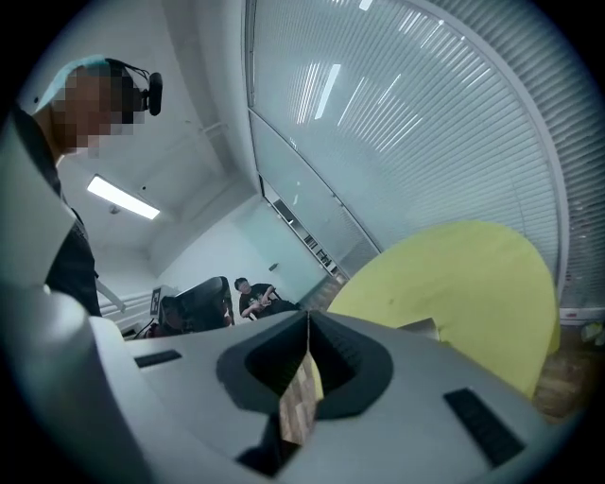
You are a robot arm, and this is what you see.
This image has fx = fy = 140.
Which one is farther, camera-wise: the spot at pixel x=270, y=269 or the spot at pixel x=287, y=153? The spot at pixel x=270, y=269.
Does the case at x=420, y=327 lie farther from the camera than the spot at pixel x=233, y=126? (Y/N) N.
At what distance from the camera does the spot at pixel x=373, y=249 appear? 1.06 m.
